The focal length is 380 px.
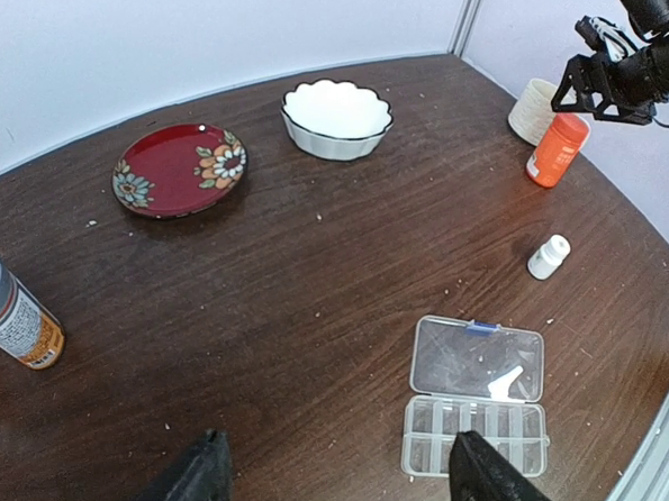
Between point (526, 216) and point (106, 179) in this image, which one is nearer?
point (106, 179)

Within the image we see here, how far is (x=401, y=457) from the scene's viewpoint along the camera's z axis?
264 mm

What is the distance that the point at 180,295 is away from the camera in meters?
0.32

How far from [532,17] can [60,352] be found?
0.91 m

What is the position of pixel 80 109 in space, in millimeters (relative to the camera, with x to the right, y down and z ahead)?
(-360, -201, 430)

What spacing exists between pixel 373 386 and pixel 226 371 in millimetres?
122

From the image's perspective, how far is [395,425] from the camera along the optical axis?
11.05 inches

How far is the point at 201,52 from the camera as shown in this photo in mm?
483

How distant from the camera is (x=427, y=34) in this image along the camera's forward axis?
2.277ft

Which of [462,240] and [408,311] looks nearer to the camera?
[408,311]

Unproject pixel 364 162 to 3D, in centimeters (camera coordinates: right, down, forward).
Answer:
(3.8, -10.9, 46.1)

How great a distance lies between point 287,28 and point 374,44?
0.20m

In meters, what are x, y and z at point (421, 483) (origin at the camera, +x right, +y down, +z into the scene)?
(0.068, 0.182, 0.253)

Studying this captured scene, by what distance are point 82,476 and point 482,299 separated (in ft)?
1.31

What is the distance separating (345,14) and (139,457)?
26.57 inches

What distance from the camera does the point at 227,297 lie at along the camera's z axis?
33.0cm

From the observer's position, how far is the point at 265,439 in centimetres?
26.2

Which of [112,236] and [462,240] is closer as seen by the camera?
[112,236]

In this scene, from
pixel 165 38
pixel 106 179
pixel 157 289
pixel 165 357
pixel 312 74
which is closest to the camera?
pixel 165 357

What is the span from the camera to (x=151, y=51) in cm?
43.7

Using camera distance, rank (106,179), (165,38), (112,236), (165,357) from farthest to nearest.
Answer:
(165,38), (106,179), (112,236), (165,357)

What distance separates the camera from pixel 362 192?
0.43m

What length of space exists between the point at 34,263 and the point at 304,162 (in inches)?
13.13
